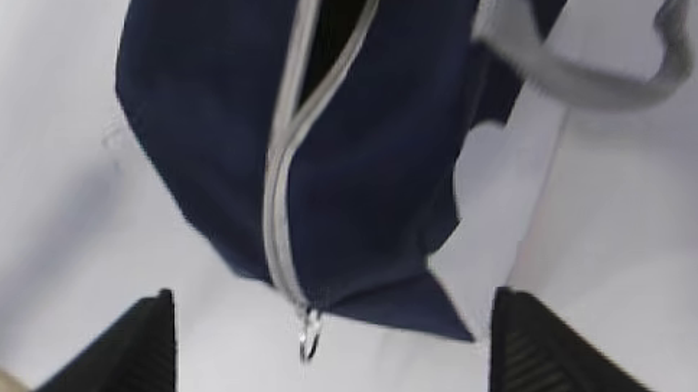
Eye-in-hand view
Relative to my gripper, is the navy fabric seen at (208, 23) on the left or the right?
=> left
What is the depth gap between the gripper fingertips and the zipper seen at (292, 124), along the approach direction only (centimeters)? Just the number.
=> 11.7
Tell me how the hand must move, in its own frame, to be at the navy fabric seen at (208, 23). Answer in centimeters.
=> left 3.5, up 2.9, forward 12.9
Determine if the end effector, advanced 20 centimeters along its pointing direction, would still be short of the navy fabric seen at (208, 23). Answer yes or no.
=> No.
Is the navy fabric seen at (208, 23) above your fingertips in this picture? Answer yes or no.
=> Yes.
